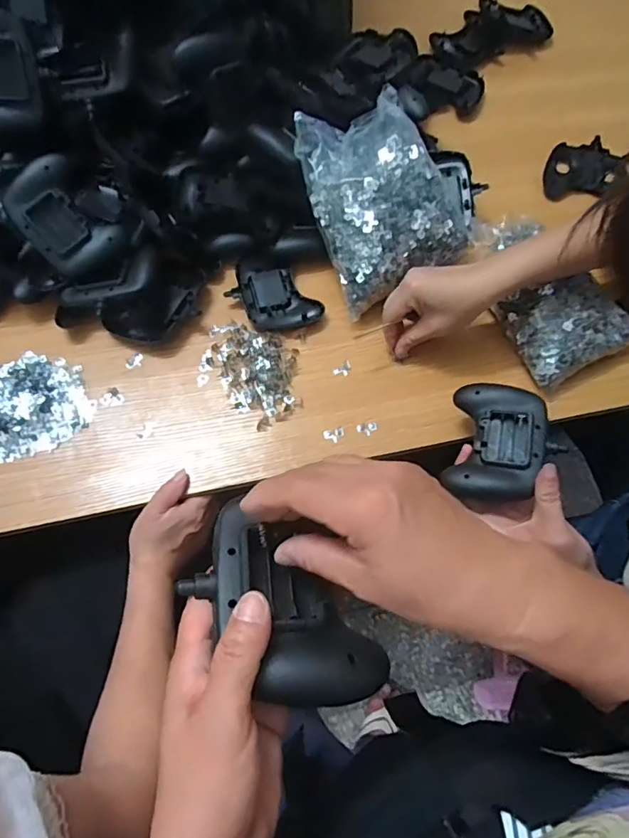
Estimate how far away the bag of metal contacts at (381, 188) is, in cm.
56.8
